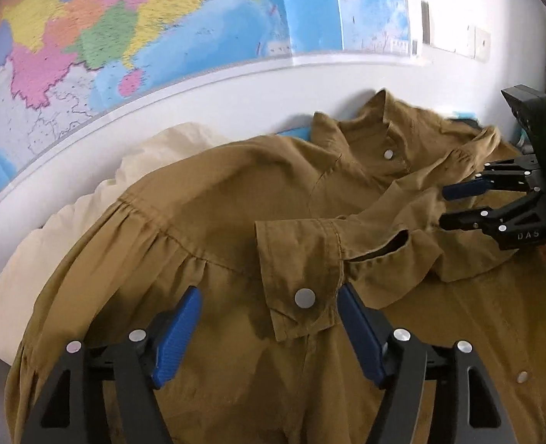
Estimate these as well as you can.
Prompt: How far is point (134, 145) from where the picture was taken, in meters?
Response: 0.284 m.

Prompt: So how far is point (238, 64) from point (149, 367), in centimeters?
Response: 31.6 cm.

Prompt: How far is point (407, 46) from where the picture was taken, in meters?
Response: 0.270 m.

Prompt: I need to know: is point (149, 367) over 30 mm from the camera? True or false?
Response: True.

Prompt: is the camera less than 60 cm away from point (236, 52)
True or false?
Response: True.

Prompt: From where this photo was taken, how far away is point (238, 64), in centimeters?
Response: 25.5 cm.

